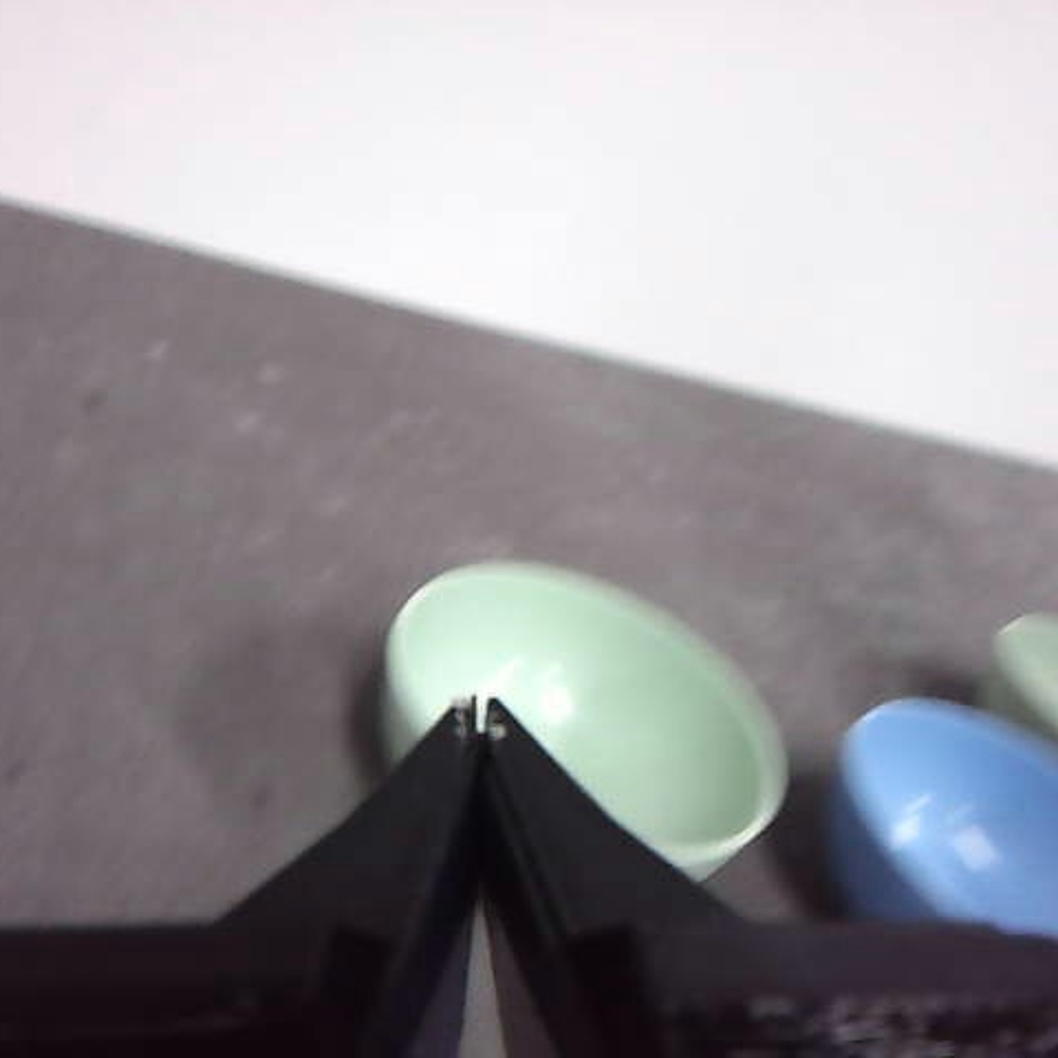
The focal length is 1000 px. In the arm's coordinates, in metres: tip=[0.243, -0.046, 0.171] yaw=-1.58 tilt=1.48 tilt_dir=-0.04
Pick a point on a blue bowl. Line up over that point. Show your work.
Blue bowl: at (990, 836)
Going straight down, the gripper lands: below the picture
Offset right in the picture: about 0.275 m
Offset up in the picture: about 0.218 m
Picture right, in the arm's axes = (cos(yaw), sin(yaw)) = (cos(-1.58), sin(-1.58)) = (-0.009, -1.000)
Picture up, in the arm's axes = (-sin(yaw), cos(yaw)) = (1.000, -0.009)
Move = offset right * picture right + offset up * picture up = 0.275 * (-0.009, -1.000) + 0.218 * (1.000, -0.009) = (0.216, -0.277) m
Target = tip + move = (0.243, -0.046) + (0.216, -0.277) = (0.459, -0.323) m
Distance to move = sqrt(0.216^2 + (-0.277)^2) = 0.351 m
Lined up to begin with (within 0.02 m)? 0.351 >= 0.02, so no
